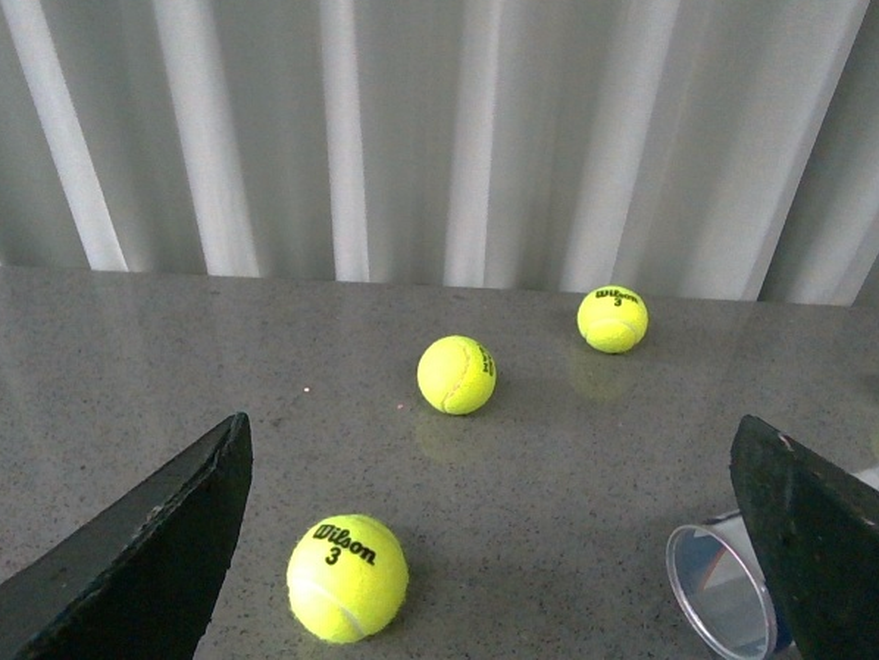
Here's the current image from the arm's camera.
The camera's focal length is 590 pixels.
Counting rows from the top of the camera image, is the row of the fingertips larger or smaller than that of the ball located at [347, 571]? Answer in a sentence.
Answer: The row number is smaller for the fingertips.
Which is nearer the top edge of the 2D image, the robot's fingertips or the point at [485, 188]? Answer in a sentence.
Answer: The point at [485, 188] is closer to the top edge than the robot's fingertips.
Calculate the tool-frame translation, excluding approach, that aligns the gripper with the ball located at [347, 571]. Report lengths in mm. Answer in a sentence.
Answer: Shift 55 mm to the left and 206 mm down.
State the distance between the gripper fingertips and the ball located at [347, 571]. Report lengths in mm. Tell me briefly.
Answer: About 248 mm.
